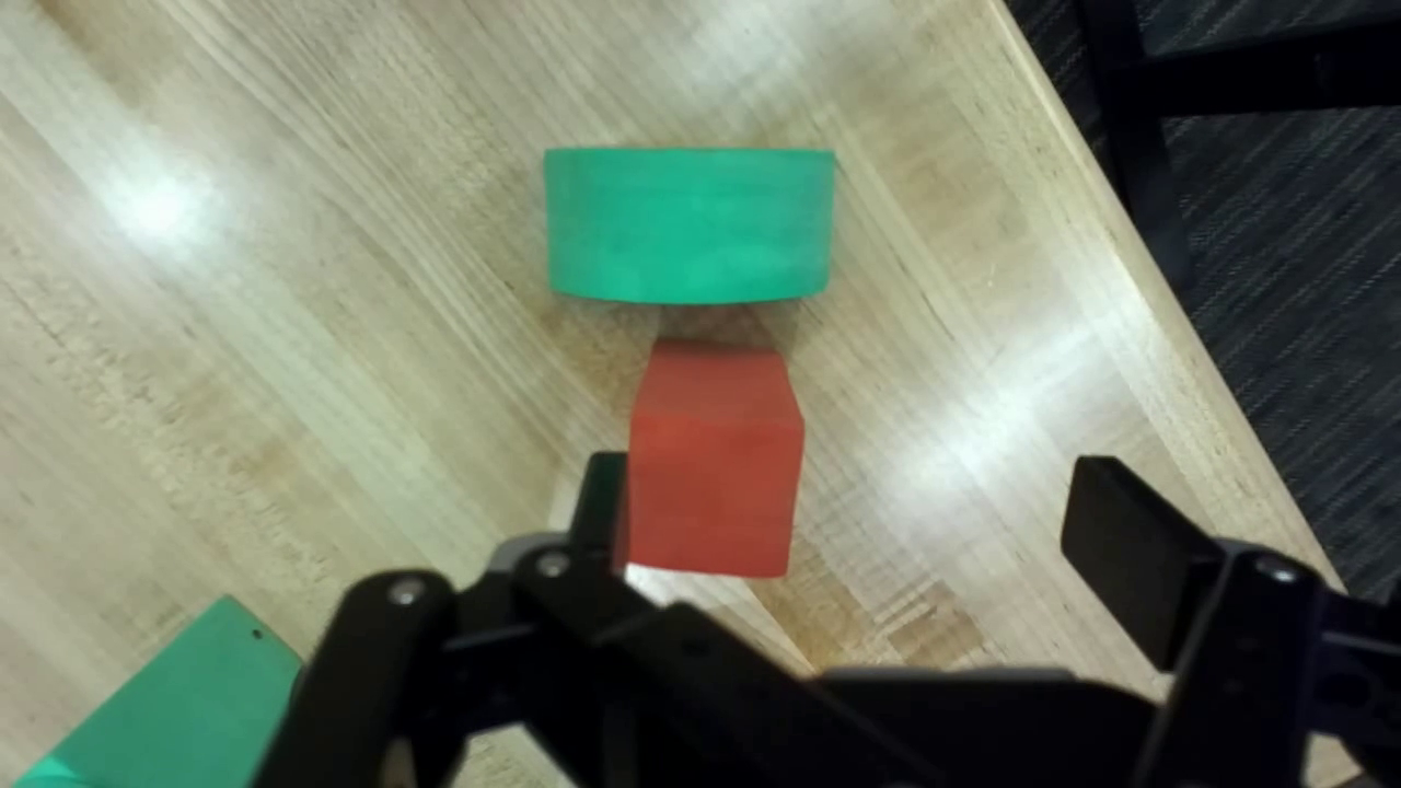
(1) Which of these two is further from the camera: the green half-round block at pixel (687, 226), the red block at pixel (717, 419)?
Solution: green half-round block
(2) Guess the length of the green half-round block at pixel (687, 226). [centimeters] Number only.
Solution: 7.6
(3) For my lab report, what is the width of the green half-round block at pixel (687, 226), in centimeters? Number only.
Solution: 3.7
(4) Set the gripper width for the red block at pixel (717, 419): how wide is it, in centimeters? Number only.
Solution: 3.6
